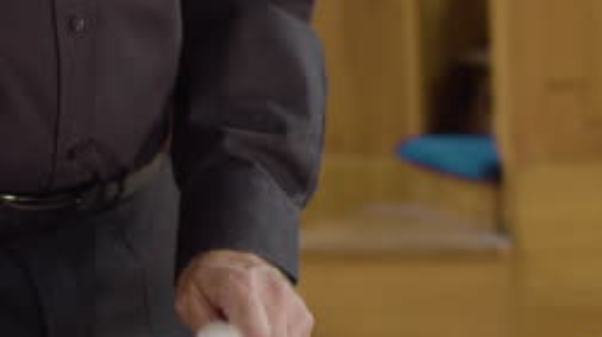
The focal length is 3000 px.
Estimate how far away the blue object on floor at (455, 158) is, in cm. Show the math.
Edge pixels: (396, 148), (500, 160)
Real size: about 15.6 cm
Apparent size = sqrt((500 - 396)^2 + (160 - 148)^2) = 105 px
Depth = focal length * real size / apparent size = 3000 * 15.6 / 105 = 445.7 cm
